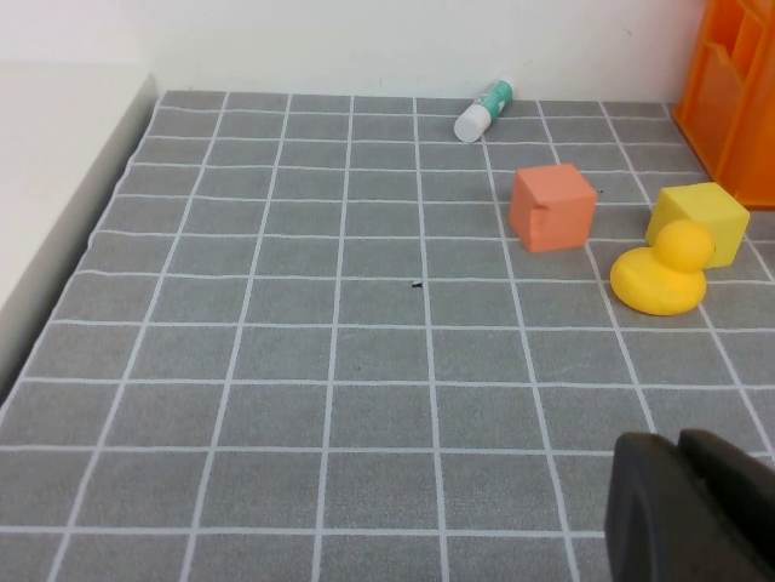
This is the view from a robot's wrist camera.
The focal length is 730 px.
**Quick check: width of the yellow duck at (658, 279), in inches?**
1.5 inches.

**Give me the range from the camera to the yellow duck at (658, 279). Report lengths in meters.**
0.383 meters.

